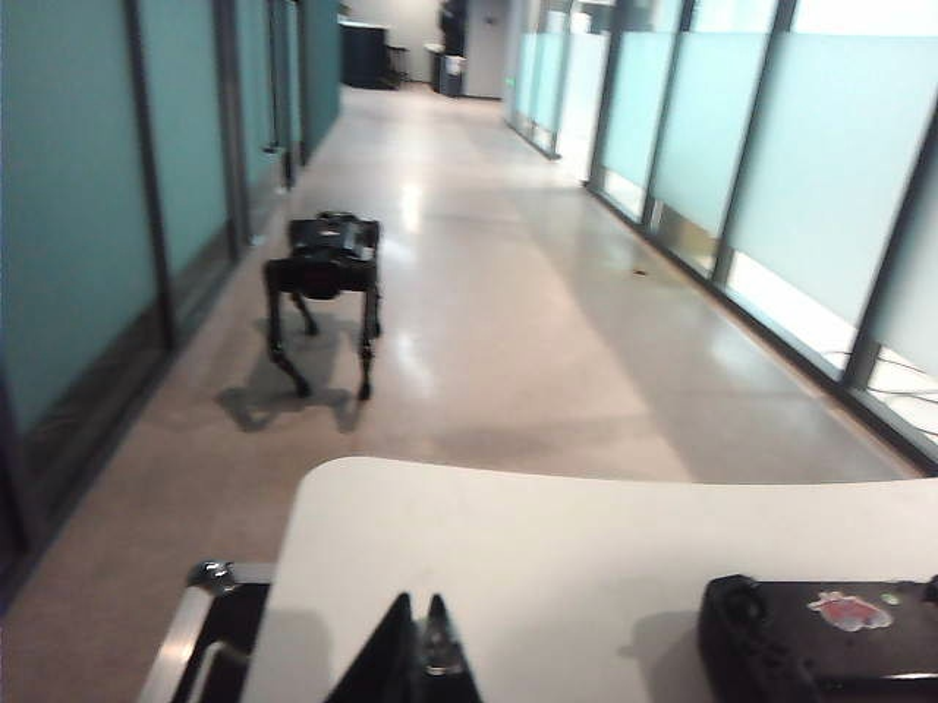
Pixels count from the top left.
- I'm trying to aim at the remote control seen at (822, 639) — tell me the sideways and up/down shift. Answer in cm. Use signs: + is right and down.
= (22.3, 28.5)
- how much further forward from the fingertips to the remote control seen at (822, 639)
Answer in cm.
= 22.0
